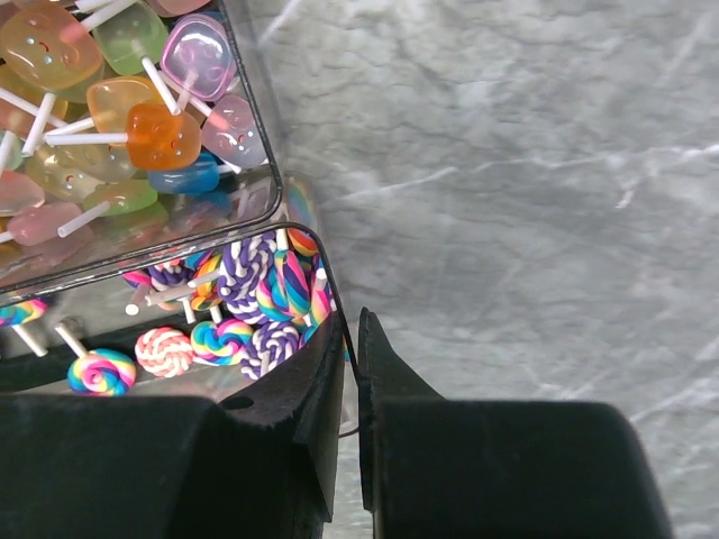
Operator: How deep is the candies at column 252, row 298 relative to the fingertips, in the gripper's pointing direction?
Robot: 0.019 m along the approach axis.
Operator: Would you say the candies at column 252, row 298 is left or right of the gripper?
Robot: Left for the candies at column 252, row 298.
